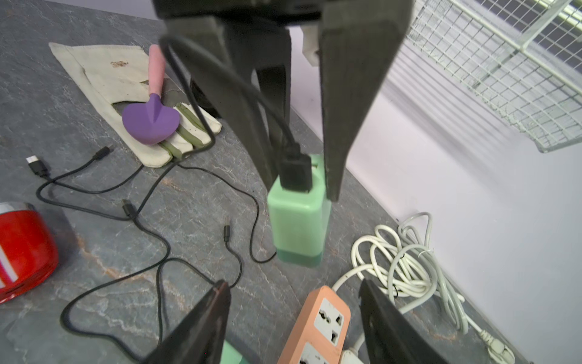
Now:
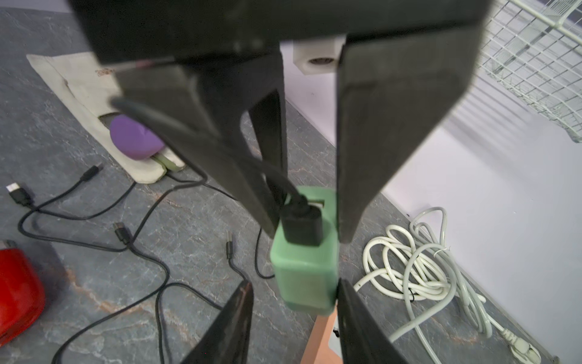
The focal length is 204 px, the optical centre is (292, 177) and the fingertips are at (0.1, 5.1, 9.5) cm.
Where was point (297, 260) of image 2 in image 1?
[290, 202]
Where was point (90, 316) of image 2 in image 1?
[96, 280]
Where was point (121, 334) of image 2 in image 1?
[124, 298]
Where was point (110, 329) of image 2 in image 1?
[114, 293]
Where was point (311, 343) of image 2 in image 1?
[298, 323]
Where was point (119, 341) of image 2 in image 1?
[122, 304]
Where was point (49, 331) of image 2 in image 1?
[59, 289]
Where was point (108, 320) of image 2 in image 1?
[112, 284]
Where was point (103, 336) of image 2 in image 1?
[108, 298]
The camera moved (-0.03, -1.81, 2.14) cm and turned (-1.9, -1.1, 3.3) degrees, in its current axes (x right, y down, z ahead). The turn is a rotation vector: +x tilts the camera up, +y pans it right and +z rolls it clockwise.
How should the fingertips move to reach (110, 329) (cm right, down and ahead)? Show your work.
Match in image 1: (114, 293)
Lens distortion: small
Corrected for the turn = (114, 293) rotated by (1.9, 1.1, -3.3) degrees = (130, 292)
Parallax in y = 292 - 329 = -37 px
Pixels from centre = 292 - 177 = 115 px
Depth = (focal length * move down - pixels from centre * move ahead) / parallax = (204 * (-1.81) - 115 * 2.14) / (-37) = (-369.24 - 246.1) / (-37) = -615.34 / (-37) = 16.6 cm
Right of the camera ≈ -14.8 cm
Down from the camera ≈ 11.6 cm
Offset = (right, down, depth) - fingertips = (-14.8, 11.6, 16.6) - (0.1, 5.1, 9.5) = (-14.9, 6.5, 7.1) cm
Between the fingers? no
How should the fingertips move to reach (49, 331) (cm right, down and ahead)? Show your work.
Match in image 1: (59, 289)
Lens distortion: small
Corrected for the turn = (59, 289) rotated by (1.9, 1.1, -3.3) degrees = (78, 291)
Parallax in y = 291 - 331 = -40 px
Pixels from centre = 291 - 177 = 114 px
Depth = (focal length * move down - pixels from centre * move ahead) / parallax = (204 * (-1.81) - 114 * 2.14) / (-40) = (-369.24 - 243.96) / (-40) = -613.2 / (-40) = 15.3 cm
Right of the camera ≈ -18.2 cm
Down from the camera ≈ 10.8 cm
Offset = (right, down, depth) - fingertips = (-18.2, 10.8, 15.3) - (0.1, 5.1, 9.5) = (-18.3, 5.7, 5.8) cm
Between the fingers? no
